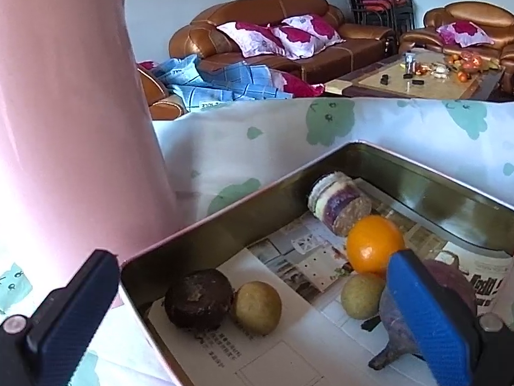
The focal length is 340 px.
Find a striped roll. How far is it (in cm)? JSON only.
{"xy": [338, 202], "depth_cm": 21.2}
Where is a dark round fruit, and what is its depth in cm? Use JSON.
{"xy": [198, 299], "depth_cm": 16.2}
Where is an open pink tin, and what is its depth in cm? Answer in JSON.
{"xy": [447, 205], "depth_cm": 20.6}
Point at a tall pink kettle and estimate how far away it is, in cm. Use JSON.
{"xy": [41, 89], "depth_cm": 14.2}
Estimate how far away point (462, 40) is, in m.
2.62
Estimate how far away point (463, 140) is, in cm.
25.4
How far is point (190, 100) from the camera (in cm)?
105.3
